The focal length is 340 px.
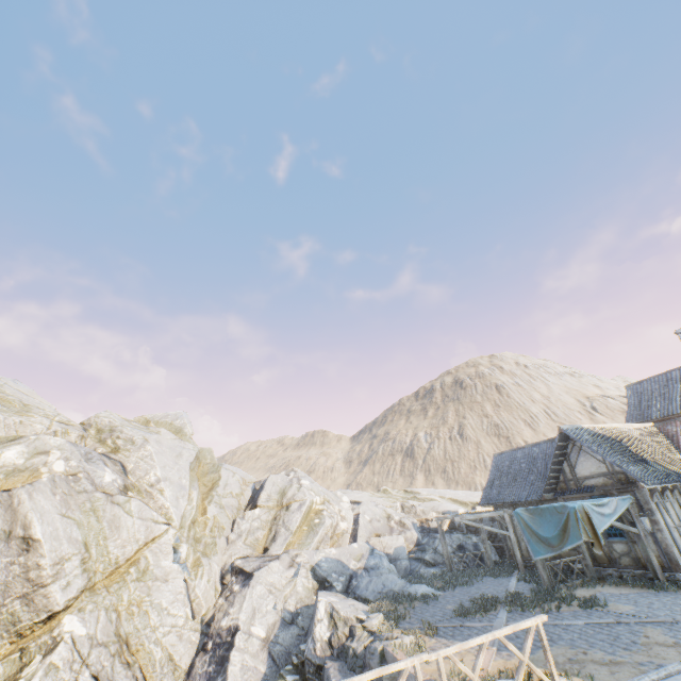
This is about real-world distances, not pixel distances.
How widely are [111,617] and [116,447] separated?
952cm

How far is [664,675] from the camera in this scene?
7.04 meters

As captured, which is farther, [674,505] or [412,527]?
[412,527]

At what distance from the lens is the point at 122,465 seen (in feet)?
65.7

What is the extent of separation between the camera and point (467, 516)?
741 inches

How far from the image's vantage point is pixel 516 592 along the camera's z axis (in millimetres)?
13805

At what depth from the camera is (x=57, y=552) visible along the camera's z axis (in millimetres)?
13969

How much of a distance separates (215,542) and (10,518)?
31.5 ft

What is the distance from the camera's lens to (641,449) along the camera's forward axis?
16.6m

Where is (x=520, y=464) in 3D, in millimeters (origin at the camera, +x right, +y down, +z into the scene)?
(11281, 7753, 21297)

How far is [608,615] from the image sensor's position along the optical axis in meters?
10.8

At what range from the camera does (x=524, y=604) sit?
12625 millimetres

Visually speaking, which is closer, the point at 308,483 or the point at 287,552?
the point at 287,552

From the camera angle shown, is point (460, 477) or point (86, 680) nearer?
point (86, 680)

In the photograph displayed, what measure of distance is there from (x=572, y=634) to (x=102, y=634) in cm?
1668

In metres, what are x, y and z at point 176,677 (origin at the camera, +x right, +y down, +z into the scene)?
(-6.82, 13.98, 14.13)

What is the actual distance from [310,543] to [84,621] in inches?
418

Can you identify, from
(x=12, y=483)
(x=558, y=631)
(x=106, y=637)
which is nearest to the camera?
(x=558, y=631)

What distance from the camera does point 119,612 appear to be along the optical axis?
14352 mm

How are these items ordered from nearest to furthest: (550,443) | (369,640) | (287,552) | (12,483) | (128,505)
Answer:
1. (369,640)
2. (12,483)
3. (128,505)
4. (287,552)
5. (550,443)

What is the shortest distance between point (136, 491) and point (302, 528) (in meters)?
9.96

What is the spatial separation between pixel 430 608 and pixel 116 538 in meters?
14.4

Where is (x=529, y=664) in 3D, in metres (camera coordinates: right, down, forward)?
(3.65, 6.26, 6.57)
